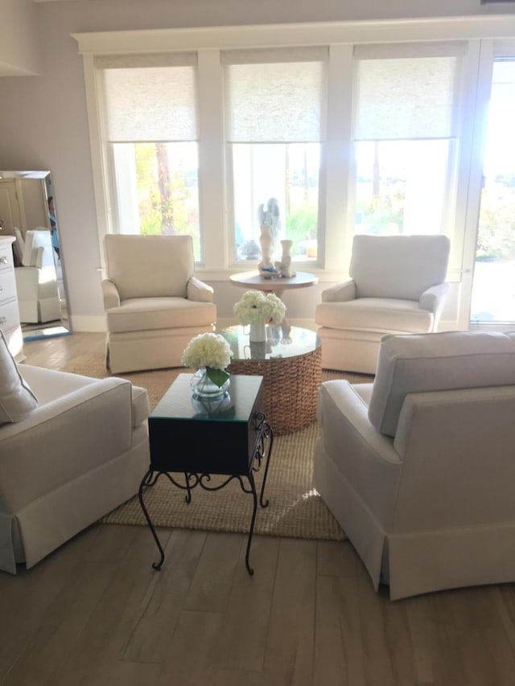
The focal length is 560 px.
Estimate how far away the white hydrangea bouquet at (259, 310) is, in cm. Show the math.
Edges: (233, 307), (286, 307)
Real size: about 27.7 cm
Apparent size = 286 - 233 = 53 px
Depth = focal length * real size / apparent size = 560 * 27.7 / 53 = 292.7 cm
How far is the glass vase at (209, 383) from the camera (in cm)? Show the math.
Edges: (190, 384), (230, 384)
Real size: about 14.8 cm
Apparent size = 230 - 190 = 40 px
Depth = focal length * real size / apparent size = 560 * 14.8 / 40 = 207.2 cm
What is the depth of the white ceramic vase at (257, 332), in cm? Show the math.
Edges: (258, 321), (258, 342)
Real size: about 11.9 cm
Apparent size = 342 - 321 = 21 px
Depth = focal length * real size / apparent size = 560 * 11.9 / 21 = 317.3 cm
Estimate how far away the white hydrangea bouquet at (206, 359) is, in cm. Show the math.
Edges: (184, 349), (229, 378)
Real size: about 19.3 cm
Apparent size = sqrt((229 - 184)^2 + (378 - 349)^2) = 54 px
Depth = focal length * real size / apparent size = 560 * 19.3 / 54 = 200.1 cm
